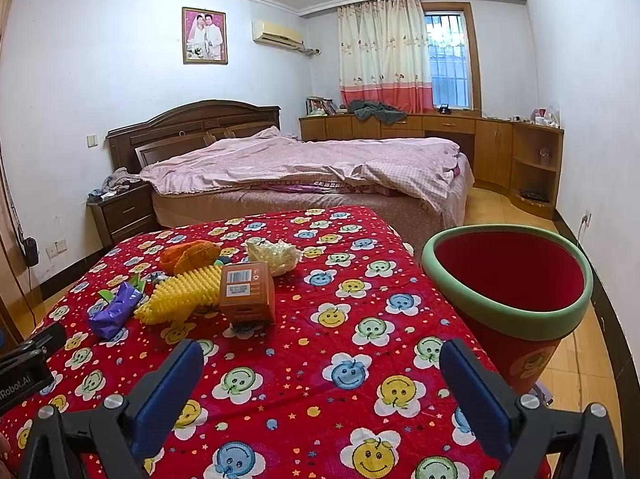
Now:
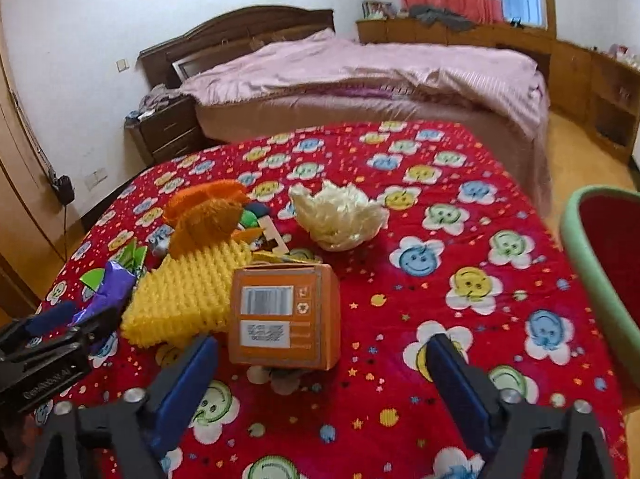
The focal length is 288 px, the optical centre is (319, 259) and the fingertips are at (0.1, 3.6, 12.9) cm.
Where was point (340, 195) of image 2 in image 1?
[274, 245]
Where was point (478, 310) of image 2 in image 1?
[354, 296]
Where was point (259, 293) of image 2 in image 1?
[235, 273]
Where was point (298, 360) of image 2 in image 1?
[254, 300]
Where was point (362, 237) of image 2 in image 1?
[286, 266]
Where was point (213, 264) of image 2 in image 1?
[205, 274]
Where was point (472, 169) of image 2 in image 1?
[364, 232]
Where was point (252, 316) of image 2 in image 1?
[232, 283]
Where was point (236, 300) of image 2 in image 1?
[224, 278]
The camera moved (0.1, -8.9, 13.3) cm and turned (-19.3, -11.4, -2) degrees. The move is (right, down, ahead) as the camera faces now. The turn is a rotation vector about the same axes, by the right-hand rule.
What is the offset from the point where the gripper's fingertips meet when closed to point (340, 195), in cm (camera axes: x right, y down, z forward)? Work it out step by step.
In image 1: (274, 245)
Lens distortion: small
Without the rotation = (274, 245) rotated by (19.3, 11.4, 2) degrees = (333, 142)
Disparity in y = 142 - 195 = -53 px
Pixels from centre = 142 - 259 = -117 px
Depth = (focal length * move down - pixels from centre * move ahead) / disparity = (288 * (-8.9) - (-117) * 13.3) / (-53) = (-2563.2 - (-1556.1)) / (-53) = -1007.1 / (-53) = 19.0 cm
Right of the camera = (x - centre x) * depth / focal length = (340 - 319) * 19.0 / 288 = 1.4 cm
Down from the camera = (y - centre y) * depth / focal length = (195 - 259) * 19.0 / 288 = -4.2 cm
From the fingertips = (right, down, depth) - fingertips = (1.4, -4.2, 19.0) - (0.1, 3.6, 12.9) = (1.3, -7.8, 6.1) cm
Between the fingers? no
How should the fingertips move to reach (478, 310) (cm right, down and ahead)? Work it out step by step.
In image 1: (354, 296)
Lens distortion: large, but it has little effect on this depth
Without the rotation = (354, 296) rotated by (19.3, 11.4, 2) degrees = (416, 199)
Disparity in y = 199 - 310 = -111 px
Pixels from centre = 199 - 259 = -60 px
Depth = (focal length * move down - pixels from centre * move ahead) / disparity = (288 * (-8.9) - (-60) * 13.3) / (-111) = (-2563.2 - (-798)) / (-111) = -1765.2 / (-111) = 15.9 cm
Right of the camera ~ 9.9 cm
Down from the camera ~ 3.2 cm
From the fingertips = (right, down, depth) - fingertips = (9.9, 3.2, 15.9) - (0.1, 3.6, 12.9) = (9.8, -0.4, 3.0) cm
Between the fingers? no
